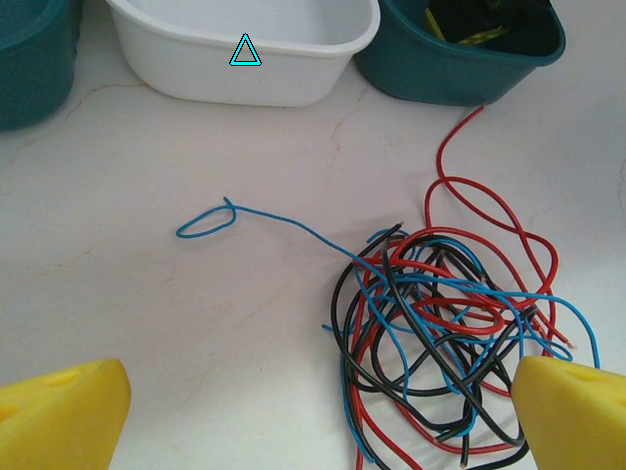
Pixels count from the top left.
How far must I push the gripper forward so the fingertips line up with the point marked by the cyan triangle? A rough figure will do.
6 inches
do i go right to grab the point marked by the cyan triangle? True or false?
false
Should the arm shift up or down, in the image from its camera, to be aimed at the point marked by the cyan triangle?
up
